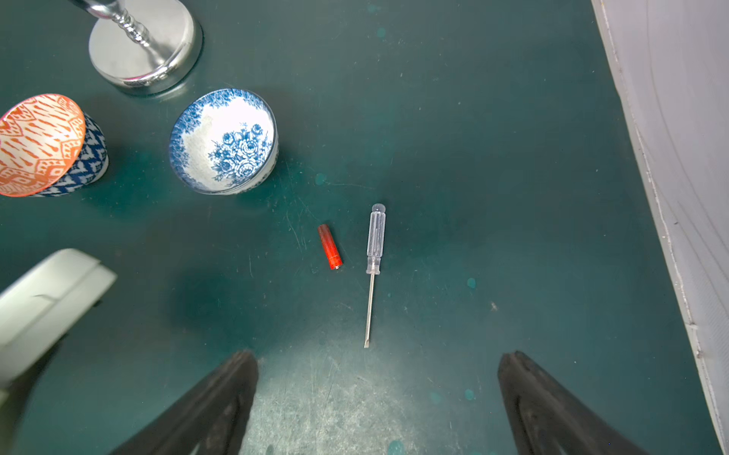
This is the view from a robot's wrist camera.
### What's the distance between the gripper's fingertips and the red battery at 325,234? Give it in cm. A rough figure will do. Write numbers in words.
twenty-two centimetres

